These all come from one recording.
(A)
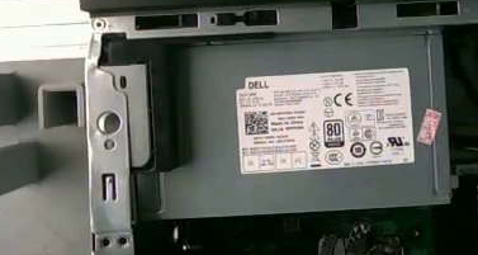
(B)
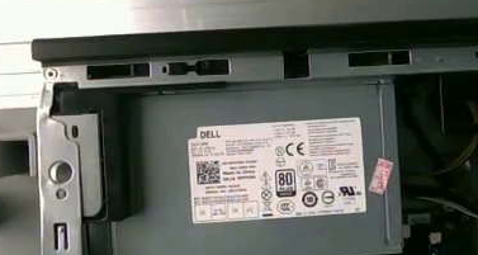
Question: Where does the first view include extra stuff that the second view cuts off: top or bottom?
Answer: bottom

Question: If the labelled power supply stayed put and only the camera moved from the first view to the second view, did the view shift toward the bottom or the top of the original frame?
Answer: the top

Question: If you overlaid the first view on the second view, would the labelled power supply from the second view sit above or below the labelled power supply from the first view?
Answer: below

